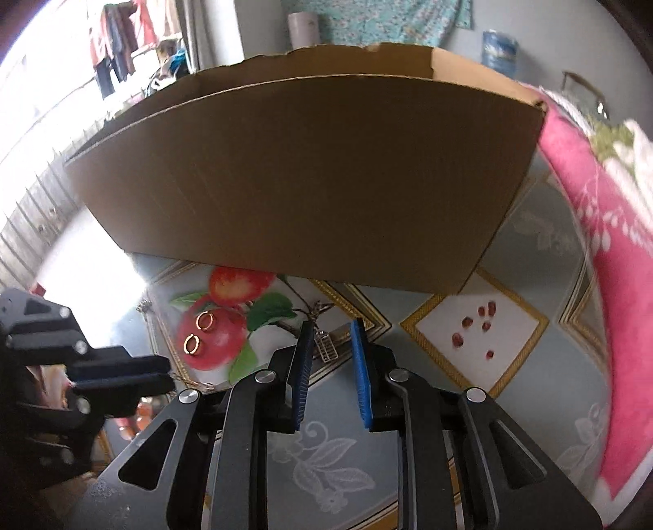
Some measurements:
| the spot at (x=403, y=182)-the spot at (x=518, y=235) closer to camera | The spot at (x=403, y=182). |
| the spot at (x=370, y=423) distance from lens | 6.5 centimeters. |
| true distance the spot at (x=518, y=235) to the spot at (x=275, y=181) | 18.3 centimeters. |
